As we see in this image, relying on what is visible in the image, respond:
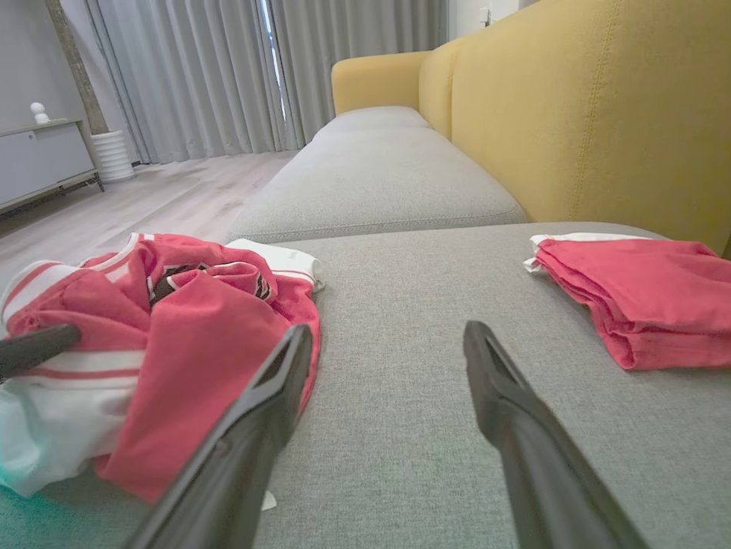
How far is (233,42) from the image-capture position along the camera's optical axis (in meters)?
3.364

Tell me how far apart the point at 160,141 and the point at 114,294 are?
4160 mm

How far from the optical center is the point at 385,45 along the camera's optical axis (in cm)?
333.4

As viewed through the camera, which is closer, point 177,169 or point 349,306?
point 349,306

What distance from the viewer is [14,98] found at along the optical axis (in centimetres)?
254.5

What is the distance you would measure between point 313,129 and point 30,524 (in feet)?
12.375

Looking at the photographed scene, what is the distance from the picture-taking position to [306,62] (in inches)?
134.24

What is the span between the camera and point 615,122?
1.722 feet

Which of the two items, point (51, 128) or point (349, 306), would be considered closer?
point (349, 306)

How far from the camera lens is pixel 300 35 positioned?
10.922 feet

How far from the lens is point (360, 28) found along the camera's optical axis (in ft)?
10.788

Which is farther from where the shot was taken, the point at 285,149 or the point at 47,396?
the point at 285,149

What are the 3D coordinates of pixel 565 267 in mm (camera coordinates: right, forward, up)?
(156, 287, 6)

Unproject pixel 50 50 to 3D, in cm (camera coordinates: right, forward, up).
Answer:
(-231.4, 285.9, 164.3)

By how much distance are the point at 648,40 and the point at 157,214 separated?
87.49 inches

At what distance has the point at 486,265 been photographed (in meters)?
0.364

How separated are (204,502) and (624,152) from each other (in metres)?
0.663
